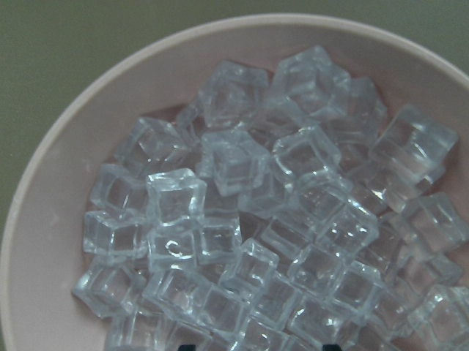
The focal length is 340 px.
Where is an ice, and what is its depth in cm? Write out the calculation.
Location: (154, 149)
Edge pixels: (134, 175), (171, 124)
Apparent size = √((171 − 134)² + (175 − 124)²) = 63 px
Physical size ≈ 3.0 cm
Depth = focal length × physical size / apparent size = 340 × 3.0 / 63 = 16.2 cm
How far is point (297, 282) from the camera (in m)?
0.173
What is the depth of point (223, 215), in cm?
17.0
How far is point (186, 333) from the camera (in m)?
0.170
